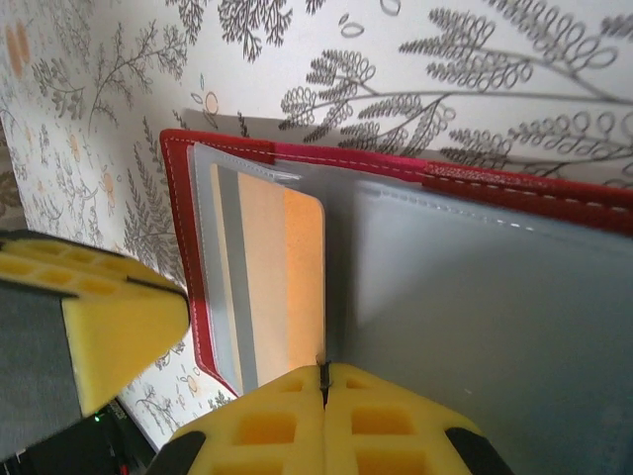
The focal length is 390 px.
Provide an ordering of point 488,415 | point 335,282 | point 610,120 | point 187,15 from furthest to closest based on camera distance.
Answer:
point 187,15, point 335,282, point 488,415, point 610,120

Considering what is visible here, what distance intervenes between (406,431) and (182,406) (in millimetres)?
190

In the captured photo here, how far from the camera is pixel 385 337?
9.0cm

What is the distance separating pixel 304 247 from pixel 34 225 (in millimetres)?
470

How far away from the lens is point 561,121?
0.200 feet

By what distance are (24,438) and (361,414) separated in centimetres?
10.1

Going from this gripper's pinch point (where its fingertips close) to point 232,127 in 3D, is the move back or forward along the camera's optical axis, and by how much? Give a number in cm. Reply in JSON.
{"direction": "forward", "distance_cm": 3.0}

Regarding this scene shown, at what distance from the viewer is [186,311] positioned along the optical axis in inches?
5.33

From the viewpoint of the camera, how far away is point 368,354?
0.10 metres

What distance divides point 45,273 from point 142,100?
8.5 centimetres

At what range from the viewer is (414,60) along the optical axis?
7.5cm

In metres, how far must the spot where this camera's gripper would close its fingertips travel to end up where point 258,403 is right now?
0.03

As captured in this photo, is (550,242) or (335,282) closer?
(550,242)

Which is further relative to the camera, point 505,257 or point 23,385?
point 23,385

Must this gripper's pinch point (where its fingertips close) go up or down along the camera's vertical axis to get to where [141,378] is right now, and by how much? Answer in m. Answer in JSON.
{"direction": "down", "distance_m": 0.063}

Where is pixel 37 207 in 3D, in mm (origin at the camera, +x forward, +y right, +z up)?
(394, -291, 31)

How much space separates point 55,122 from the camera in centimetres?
27.0

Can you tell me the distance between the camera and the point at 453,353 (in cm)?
7.8

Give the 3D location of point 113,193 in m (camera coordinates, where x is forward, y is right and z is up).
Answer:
(0.218, -0.117, 0.025)

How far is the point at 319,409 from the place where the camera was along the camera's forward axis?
0.07 metres

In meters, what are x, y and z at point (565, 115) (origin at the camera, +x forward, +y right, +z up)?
(0.060, 0.039, 0.019)

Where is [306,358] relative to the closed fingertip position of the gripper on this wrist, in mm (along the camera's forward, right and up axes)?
(11, -5, 3)

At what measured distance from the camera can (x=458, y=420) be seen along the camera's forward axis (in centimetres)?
6.4

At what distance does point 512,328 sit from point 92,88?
0.741 ft

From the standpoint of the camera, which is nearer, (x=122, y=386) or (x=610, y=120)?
(x=610, y=120)

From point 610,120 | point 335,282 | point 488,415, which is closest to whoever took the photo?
point 610,120

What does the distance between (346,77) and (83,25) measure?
17.6 centimetres
